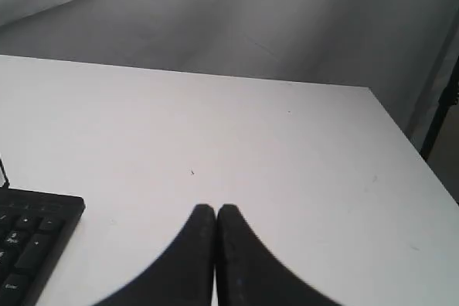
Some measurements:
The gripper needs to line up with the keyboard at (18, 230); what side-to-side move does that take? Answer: Approximately 15.4 centimeters left.
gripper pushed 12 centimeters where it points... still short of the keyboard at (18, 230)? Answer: Yep.
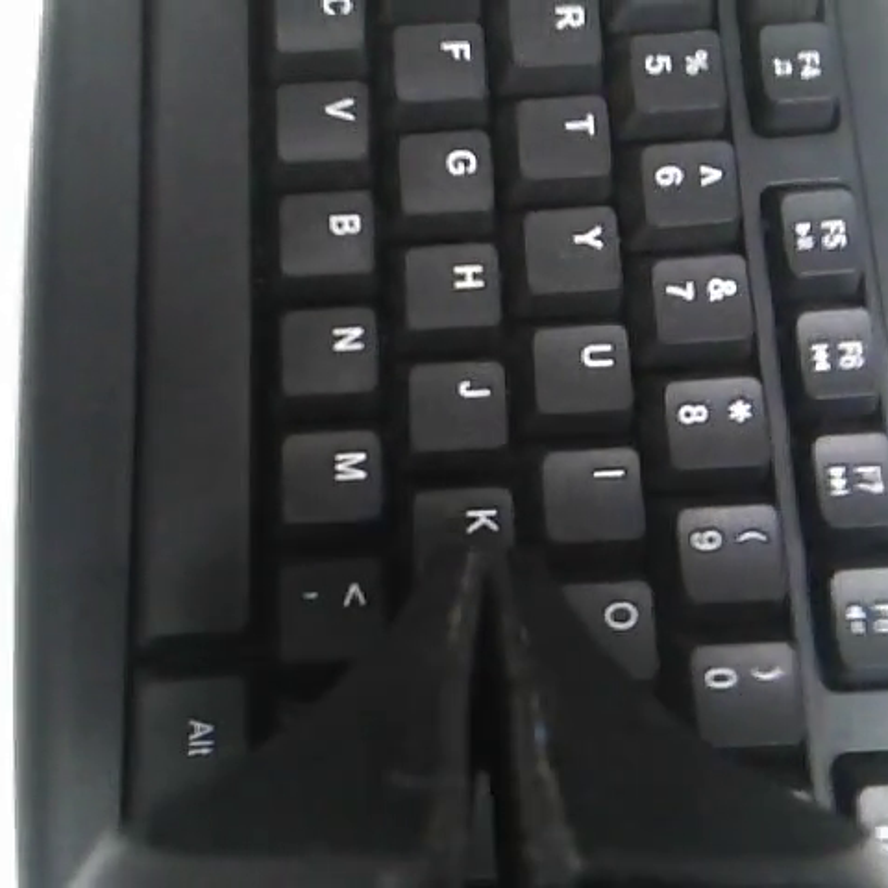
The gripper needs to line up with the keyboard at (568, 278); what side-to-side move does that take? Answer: Approximately 1.4 centimeters right.
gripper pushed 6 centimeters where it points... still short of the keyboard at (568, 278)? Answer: Nope.
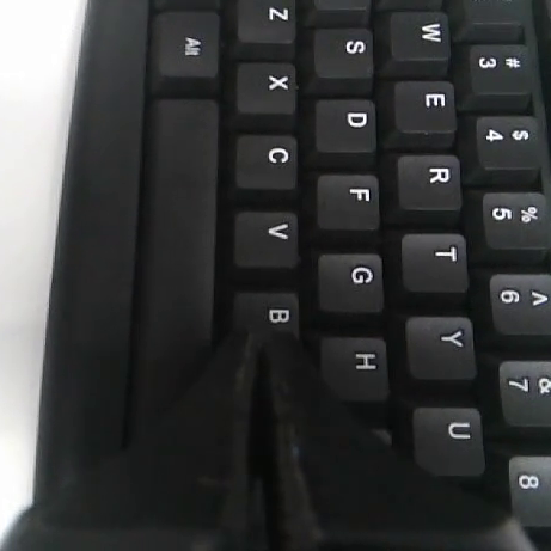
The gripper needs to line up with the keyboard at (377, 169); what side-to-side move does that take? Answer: Approximately 2.9 centimeters right.
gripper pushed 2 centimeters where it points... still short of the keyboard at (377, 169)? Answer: Yep.
